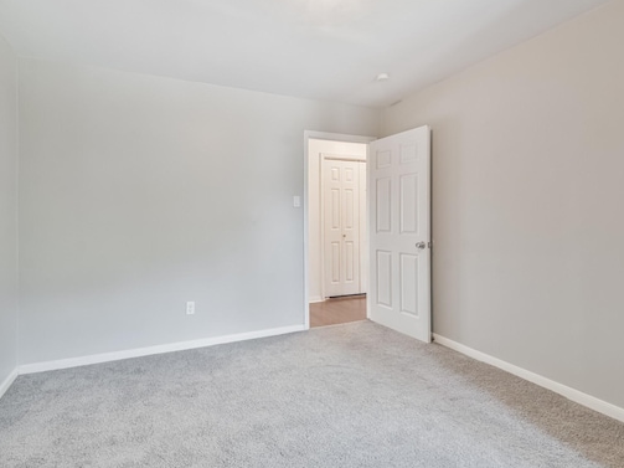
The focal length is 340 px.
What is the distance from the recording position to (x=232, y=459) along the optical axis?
1.65 meters

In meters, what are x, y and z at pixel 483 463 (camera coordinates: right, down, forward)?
(0.80, 1.08, 1.68)

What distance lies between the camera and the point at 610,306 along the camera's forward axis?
2.14 metres

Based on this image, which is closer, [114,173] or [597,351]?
[597,351]

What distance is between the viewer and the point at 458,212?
3.09 m

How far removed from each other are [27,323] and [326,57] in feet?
10.0

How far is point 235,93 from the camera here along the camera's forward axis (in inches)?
125

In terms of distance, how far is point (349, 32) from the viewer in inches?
90.1

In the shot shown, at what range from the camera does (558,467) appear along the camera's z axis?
1678mm

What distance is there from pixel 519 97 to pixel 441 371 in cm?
212

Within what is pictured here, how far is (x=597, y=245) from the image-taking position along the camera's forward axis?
2180 mm

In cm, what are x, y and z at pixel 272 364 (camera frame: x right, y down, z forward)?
(-33, 105, 276)

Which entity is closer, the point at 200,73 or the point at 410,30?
the point at 410,30

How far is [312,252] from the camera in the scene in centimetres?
504

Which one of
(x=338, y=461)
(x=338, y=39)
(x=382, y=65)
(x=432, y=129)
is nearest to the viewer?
(x=338, y=461)

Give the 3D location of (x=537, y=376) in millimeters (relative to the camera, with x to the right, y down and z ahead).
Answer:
(1576, 1000, 2519)

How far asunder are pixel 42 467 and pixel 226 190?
226 cm

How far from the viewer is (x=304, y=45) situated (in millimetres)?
2425

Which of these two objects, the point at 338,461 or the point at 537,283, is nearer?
the point at 338,461

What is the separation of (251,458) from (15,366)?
2036mm

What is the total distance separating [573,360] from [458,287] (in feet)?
3.13

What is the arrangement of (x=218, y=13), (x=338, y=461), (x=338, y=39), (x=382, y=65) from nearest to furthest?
(x=338, y=461) → (x=218, y=13) → (x=338, y=39) → (x=382, y=65)

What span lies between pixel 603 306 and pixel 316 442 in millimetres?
1879
